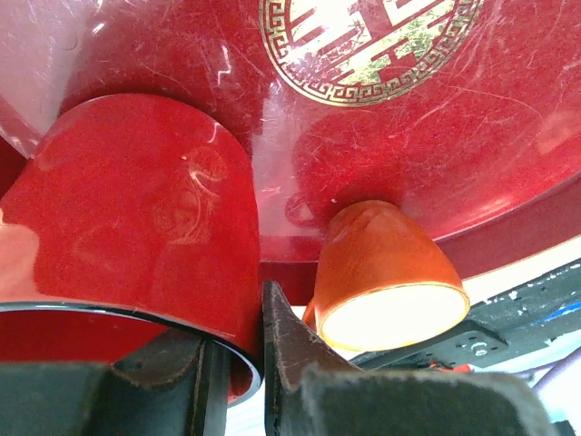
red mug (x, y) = (133, 201)
